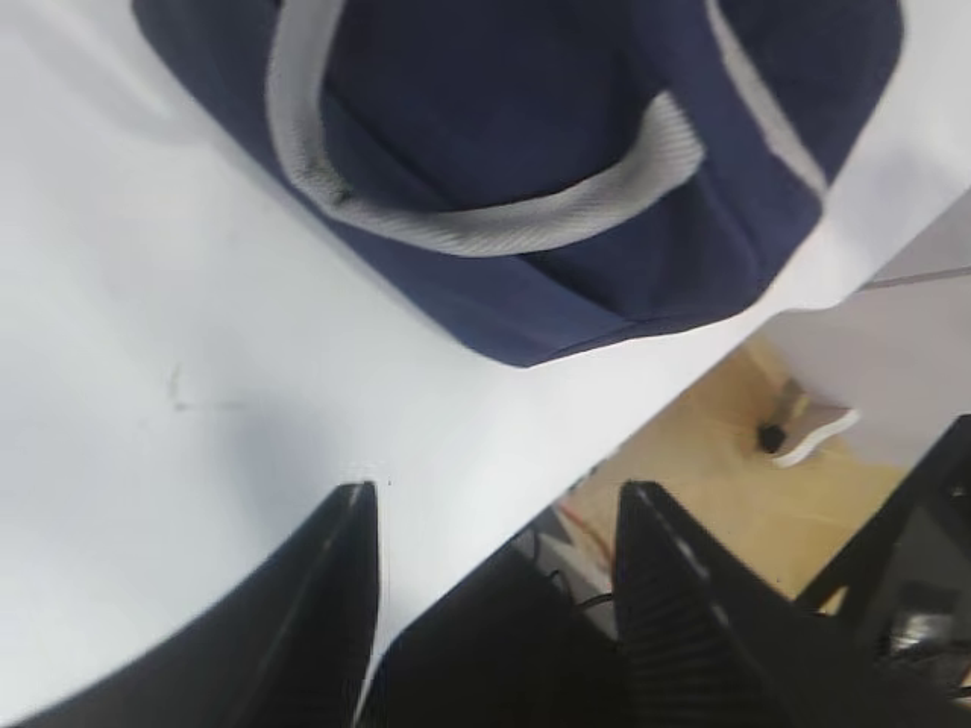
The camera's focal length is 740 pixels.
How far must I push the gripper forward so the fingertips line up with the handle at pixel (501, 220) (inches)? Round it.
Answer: 5 in
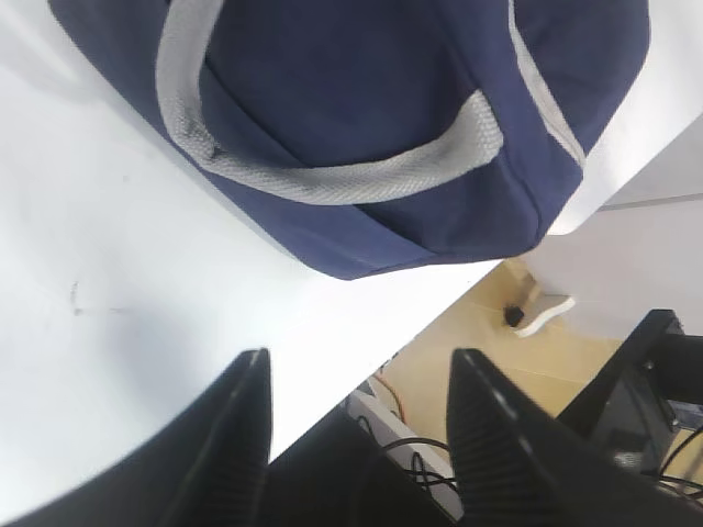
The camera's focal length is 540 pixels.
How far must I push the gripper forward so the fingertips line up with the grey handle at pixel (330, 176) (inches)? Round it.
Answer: 3 in
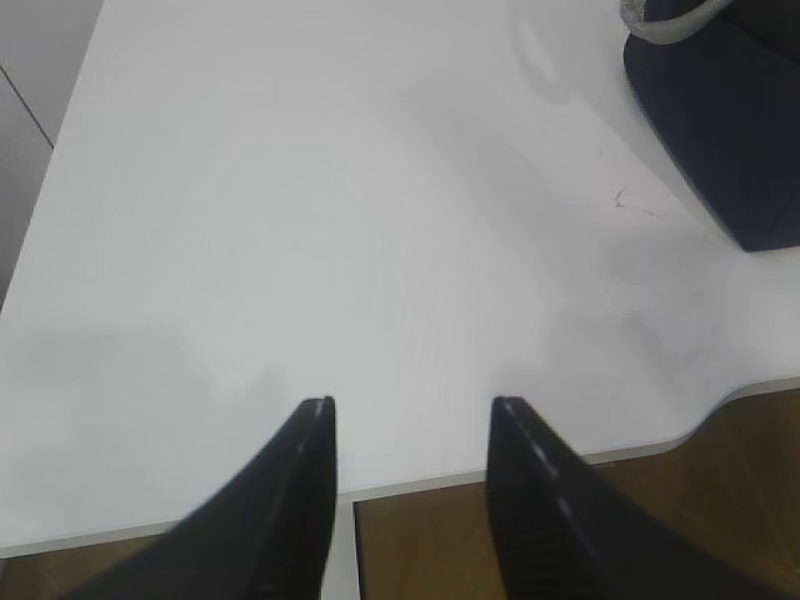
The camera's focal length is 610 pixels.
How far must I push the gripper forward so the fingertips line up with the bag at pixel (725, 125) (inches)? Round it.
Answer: 12 in
